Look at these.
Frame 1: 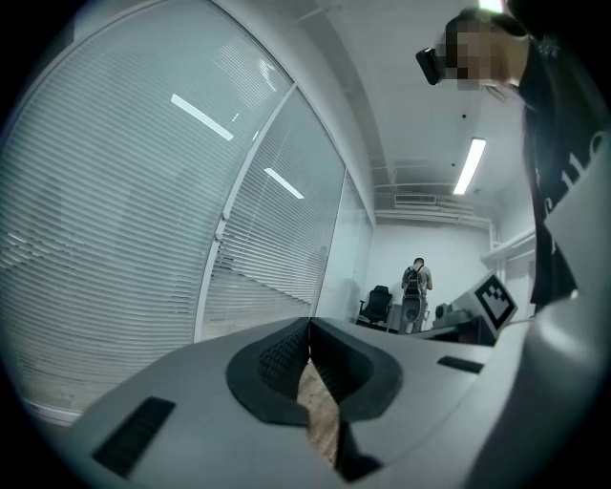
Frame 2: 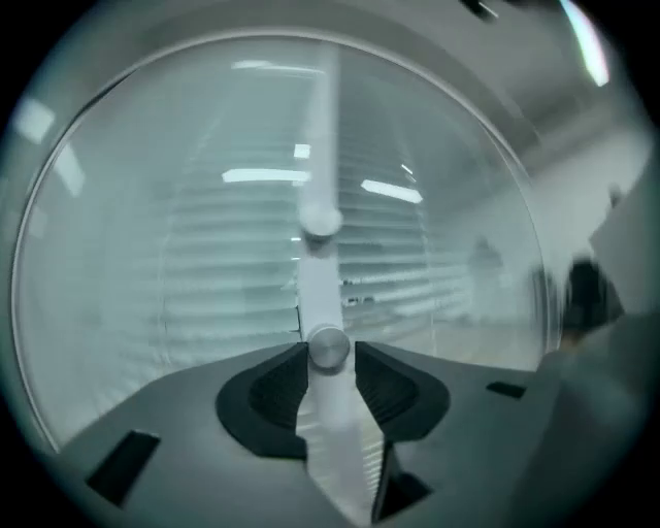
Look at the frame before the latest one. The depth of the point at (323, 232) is 1.41 m.
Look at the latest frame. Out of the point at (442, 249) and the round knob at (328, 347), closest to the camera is the round knob at (328, 347).
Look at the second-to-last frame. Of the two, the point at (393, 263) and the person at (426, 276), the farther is the point at (393, 263).
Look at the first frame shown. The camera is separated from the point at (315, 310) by 1.44 m.
